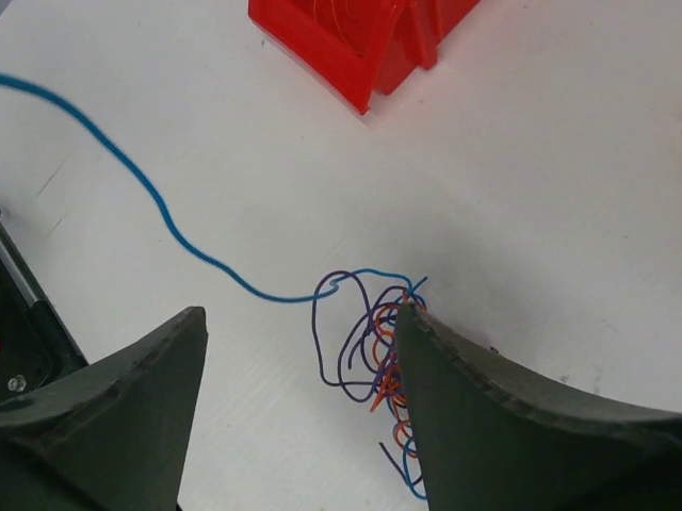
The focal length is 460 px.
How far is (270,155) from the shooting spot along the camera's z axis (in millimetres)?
330

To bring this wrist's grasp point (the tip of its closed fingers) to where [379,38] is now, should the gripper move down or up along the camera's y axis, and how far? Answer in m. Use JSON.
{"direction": "up", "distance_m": 0.135}

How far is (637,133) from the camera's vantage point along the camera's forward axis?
268mm

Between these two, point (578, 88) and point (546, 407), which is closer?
point (546, 407)

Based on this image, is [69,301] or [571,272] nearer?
[571,272]

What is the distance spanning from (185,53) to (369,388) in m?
0.301

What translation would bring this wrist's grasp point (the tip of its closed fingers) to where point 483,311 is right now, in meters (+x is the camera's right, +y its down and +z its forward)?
(0.095, 0.013, 0.124)

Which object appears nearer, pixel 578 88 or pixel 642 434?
pixel 642 434

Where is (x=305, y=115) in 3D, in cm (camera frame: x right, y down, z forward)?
(-2.6, -10.0, 32.8)

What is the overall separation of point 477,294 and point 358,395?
94 mm

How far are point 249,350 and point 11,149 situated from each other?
32.0 centimetres

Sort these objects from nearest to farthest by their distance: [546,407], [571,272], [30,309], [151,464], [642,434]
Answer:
[642,434]
[546,407]
[151,464]
[571,272]
[30,309]

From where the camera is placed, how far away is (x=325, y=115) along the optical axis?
32.3 centimetres

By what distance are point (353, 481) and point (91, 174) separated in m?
0.319

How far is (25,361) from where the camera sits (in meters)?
0.352

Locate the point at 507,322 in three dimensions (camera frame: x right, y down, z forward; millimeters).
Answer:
(94, 38, 268)

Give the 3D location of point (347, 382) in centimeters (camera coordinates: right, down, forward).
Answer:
(0.4, 7.9, 28.6)

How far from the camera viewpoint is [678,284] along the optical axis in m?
0.249

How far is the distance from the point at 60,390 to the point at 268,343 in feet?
0.749

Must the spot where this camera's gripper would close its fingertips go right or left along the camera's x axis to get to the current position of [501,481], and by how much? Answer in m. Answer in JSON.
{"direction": "right", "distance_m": 0.038}

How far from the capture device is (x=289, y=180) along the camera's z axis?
322 mm

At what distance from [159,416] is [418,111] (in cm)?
26.0

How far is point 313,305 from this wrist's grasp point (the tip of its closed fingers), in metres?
0.153

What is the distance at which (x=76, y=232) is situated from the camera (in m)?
0.370

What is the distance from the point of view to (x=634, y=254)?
0.844 ft

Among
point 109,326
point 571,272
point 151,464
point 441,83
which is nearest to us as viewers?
point 151,464

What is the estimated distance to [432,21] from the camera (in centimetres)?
26.3
